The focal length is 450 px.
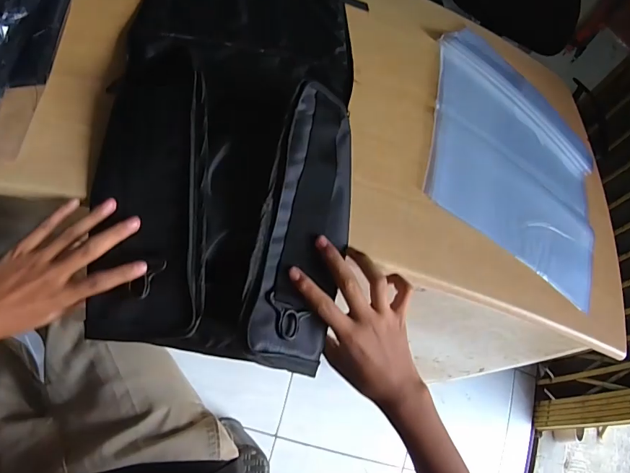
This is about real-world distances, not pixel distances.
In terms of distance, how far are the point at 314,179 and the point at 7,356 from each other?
50.5 centimetres

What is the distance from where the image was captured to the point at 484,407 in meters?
1.345

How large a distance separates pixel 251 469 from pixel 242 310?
32.8 centimetres

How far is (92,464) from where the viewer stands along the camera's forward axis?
39.0 centimetres

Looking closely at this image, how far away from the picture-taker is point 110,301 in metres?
0.365

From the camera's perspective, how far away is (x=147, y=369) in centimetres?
47.3

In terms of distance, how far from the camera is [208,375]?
1.122 metres

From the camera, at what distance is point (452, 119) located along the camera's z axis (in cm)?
59.5

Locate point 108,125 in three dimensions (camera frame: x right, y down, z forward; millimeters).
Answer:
(-200, -122, 412)

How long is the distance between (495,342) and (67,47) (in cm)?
77.2

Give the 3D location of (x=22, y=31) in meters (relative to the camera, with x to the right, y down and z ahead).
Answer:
(-0.313, -0.271, 0.412)

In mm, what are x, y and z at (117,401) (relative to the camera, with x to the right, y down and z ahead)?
(-221, 187, 443)

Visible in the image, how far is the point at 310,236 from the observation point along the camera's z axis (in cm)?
43.1

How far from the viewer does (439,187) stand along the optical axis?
21.30 inches

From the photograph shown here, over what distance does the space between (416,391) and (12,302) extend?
15.56 inches

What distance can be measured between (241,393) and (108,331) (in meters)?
0.810

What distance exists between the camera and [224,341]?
41.8 cm
